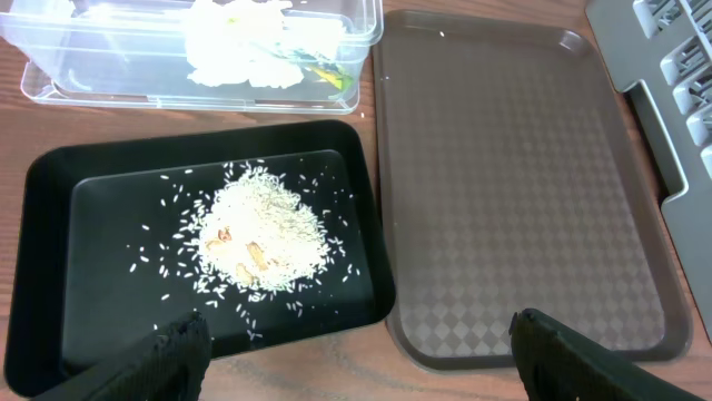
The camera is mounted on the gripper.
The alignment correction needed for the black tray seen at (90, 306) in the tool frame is 0.213 m left and 0.129 m down.
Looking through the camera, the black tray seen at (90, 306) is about 0.285 m away.
